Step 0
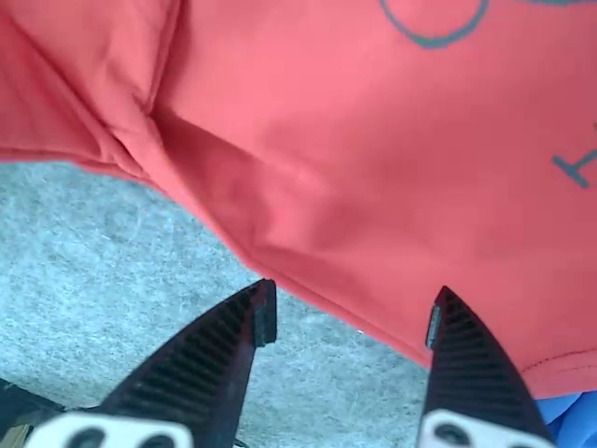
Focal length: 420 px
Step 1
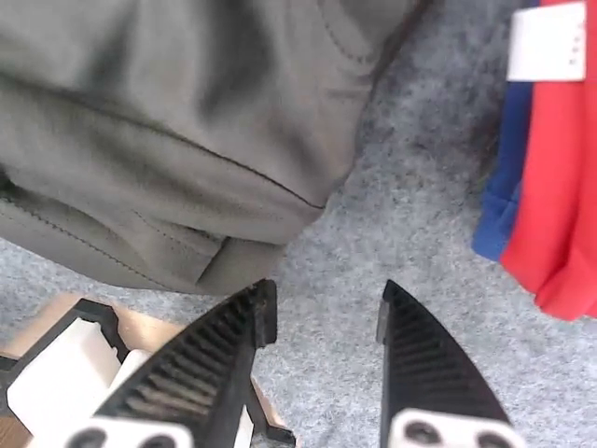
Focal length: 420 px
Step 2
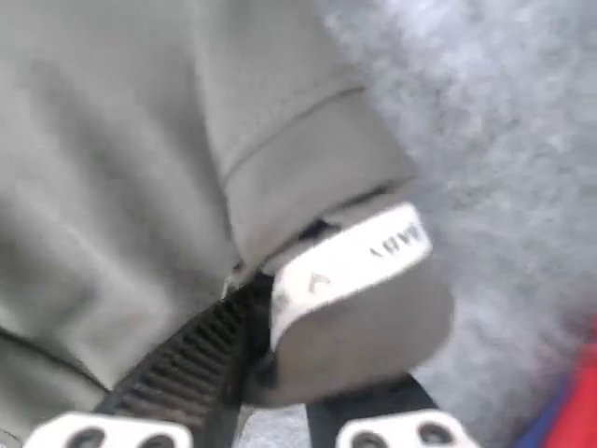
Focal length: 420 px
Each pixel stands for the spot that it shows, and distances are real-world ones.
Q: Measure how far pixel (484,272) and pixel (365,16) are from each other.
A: Straight line: 7.8 centimeters.
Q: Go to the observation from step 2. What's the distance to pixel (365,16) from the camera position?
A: Its depth is about 9.0 centimeters.
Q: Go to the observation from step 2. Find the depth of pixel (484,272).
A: That's 12.3 centimeters.
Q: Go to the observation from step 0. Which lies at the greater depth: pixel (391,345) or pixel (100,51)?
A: That's pixel (391,345).
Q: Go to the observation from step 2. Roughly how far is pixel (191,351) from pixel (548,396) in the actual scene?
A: They're about 12.6 centimeters apart.
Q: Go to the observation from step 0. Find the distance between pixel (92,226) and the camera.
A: The depth is 16.9 centimeters.
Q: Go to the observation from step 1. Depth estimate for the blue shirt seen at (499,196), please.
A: That's 13.0 centimeters.
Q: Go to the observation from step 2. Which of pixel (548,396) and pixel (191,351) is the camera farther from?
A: That would be pixel (548,396).
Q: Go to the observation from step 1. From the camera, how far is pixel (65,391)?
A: 17.8 centimeters from the camera.
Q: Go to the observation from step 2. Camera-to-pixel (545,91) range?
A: It's 9.7 centimeters away.
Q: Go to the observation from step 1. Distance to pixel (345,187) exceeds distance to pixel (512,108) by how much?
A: Around 2.4 centimeters deeper.
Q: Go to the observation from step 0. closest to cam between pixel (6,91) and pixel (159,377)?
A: The nearer one is pixel (159,377).
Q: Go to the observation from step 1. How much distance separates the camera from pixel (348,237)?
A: Looks like 15.5 centimeters.
